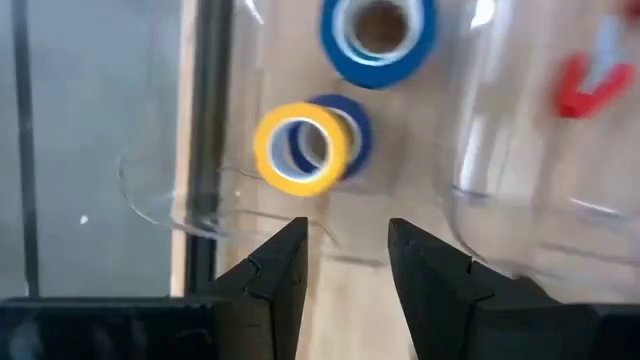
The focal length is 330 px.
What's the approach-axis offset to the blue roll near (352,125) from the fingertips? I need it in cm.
12.7 centimetres

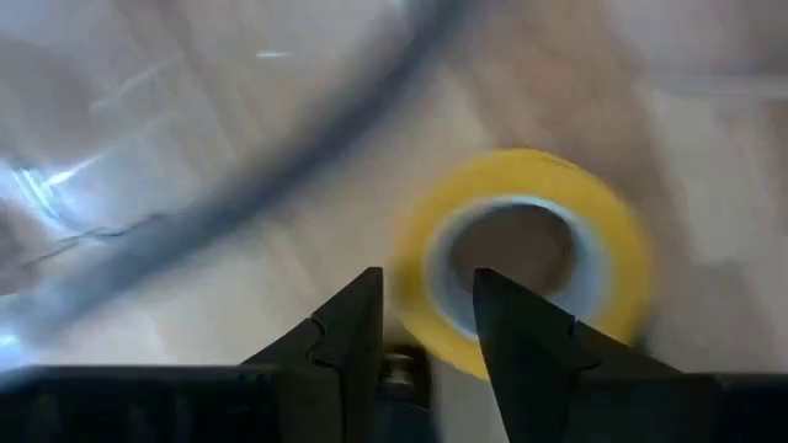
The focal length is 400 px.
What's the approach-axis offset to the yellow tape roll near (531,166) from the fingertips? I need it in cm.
2.1 centimetres

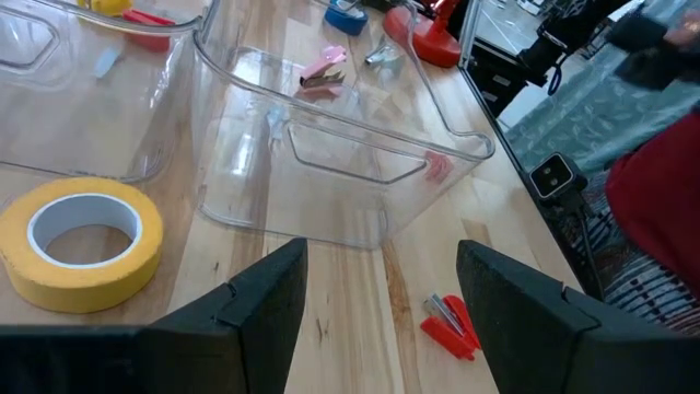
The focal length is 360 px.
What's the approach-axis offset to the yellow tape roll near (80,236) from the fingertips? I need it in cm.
7.1 centimetres

